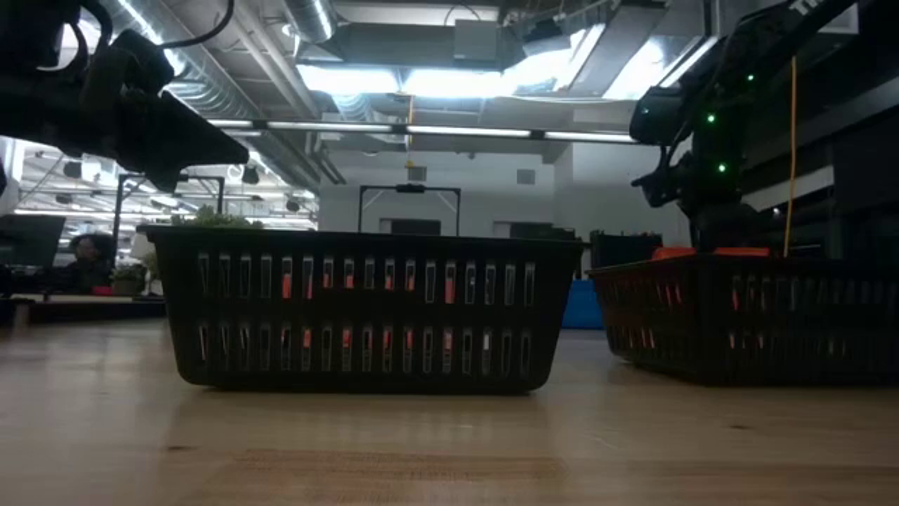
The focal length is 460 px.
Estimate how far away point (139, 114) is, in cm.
36.9
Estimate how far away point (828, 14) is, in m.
0.487
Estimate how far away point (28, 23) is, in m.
0.362
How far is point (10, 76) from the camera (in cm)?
35.4
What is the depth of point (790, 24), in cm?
49.4
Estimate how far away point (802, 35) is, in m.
0.504
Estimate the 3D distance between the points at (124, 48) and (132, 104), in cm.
5.0
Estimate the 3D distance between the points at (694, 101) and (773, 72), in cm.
8.7
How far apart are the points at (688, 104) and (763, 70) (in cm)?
8.0
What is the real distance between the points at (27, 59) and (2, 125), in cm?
6.0
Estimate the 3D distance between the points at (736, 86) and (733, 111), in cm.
4.2
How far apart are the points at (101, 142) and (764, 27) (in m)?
0.661
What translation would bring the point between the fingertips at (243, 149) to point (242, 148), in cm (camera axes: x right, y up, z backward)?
0.2, 0.0, 0.6
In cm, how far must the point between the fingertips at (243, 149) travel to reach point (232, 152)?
1.3
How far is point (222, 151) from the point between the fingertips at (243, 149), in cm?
2.0
